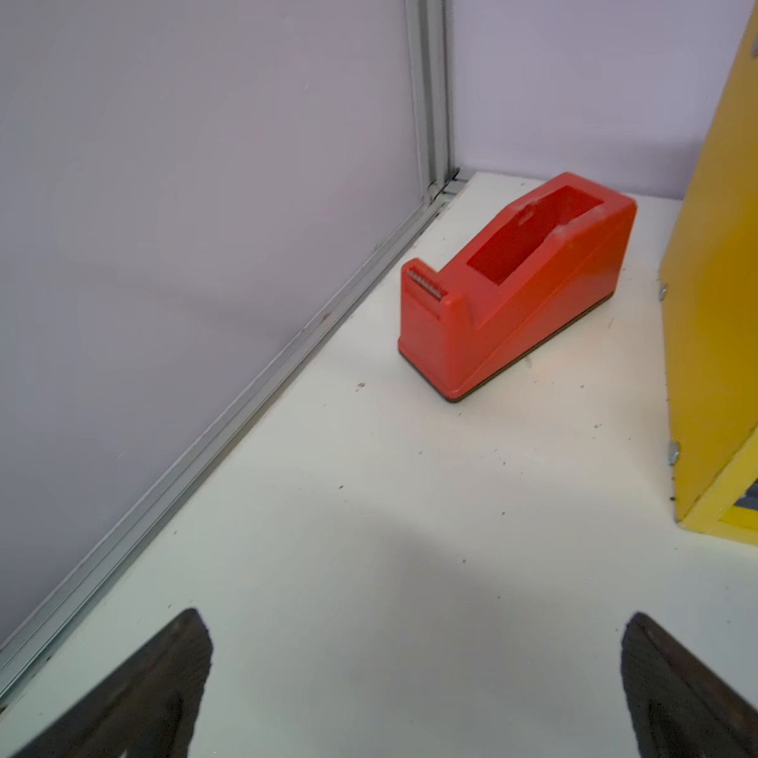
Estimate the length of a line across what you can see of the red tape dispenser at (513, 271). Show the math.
Actual span ~ 8.0 cm
Edges: (484, 228), (555, 333)
Span in the image = sqrt((555 - 484)**2 + (333 - 228)**2) = 127 px
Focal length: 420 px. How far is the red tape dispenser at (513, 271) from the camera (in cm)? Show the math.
Depth = focal length * actual span / span in the image = 420 * 8.0 / 127 = 26.5 cm
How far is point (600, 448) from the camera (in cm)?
24.0
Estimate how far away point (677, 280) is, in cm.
27.3
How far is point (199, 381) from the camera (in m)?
0.273
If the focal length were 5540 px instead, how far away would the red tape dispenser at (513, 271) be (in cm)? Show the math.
Depth = focal length * actual span / span in the image = 5540 * 8.0 / 127 = 349.0 cm
